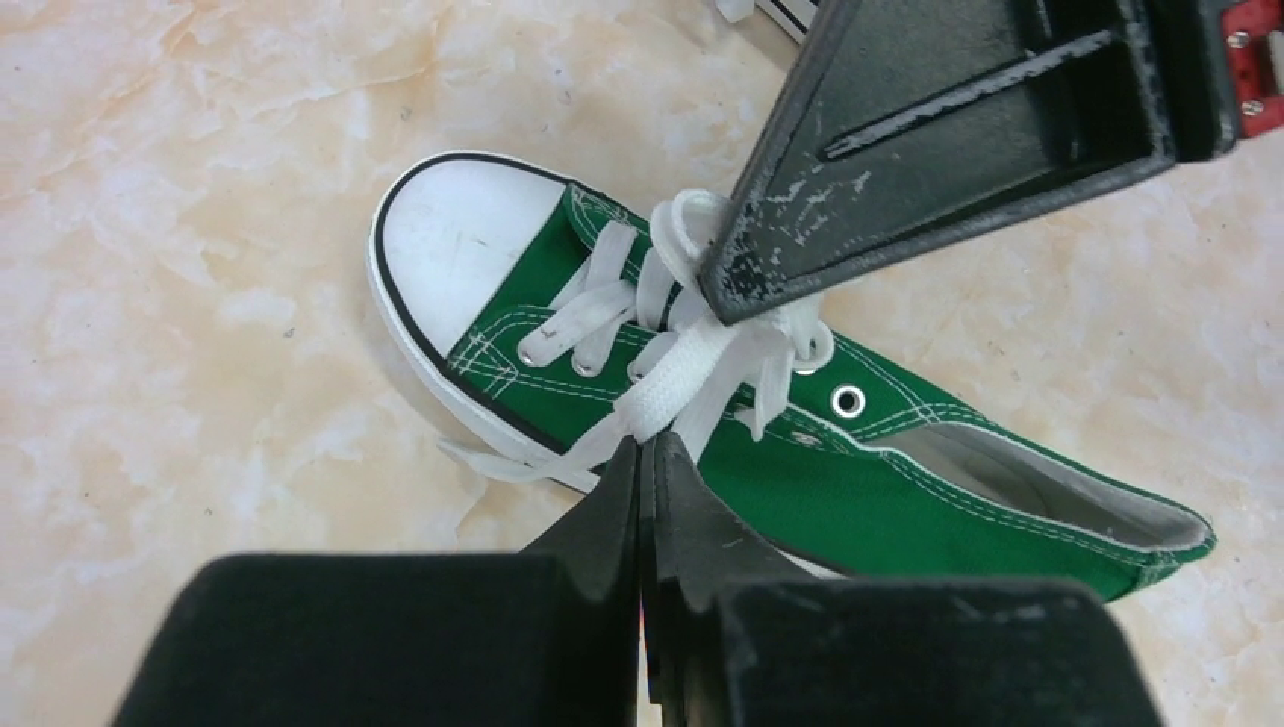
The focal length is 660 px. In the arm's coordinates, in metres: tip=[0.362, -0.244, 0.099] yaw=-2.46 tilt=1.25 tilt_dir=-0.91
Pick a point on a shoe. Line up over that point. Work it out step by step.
Shoe: at (559, 333)
Going straight down, the gripper lands at: (652, 448)
Offset right in the picture ≈ -0.024 m
Offset up in the picture ≈ 0.037 m
Picture right, in the arm's axes = (cos(yaw), sin(yaw)) = (cos(-2.46), sin(-2.46)) = (-0.777, -0.630)
Picture up, in the arm's axes = (-sin(yaw), cos(yaw)) = (0.630, -0.777)
Move = offset right × picture right + offset up × picture up = -0.024 × (-0.777, -0.630) + 0.037 × (0.630, -0.777) = (0.042, -0.014) m
Goal = tip + move = (0.362, -0.244) + (0.042, -0.014) = (0.404, -0.258) m
Length of the move = √(0.042² + (-0.014)²) = 0.044 m
Lined up before the move (within 0.02 m)? 0.044 ≥ 0.02, so no
